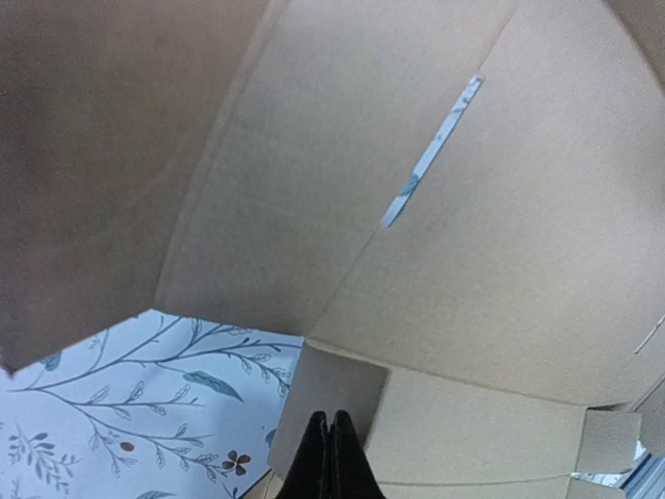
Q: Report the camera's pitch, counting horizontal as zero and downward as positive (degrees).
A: 68 degrees.
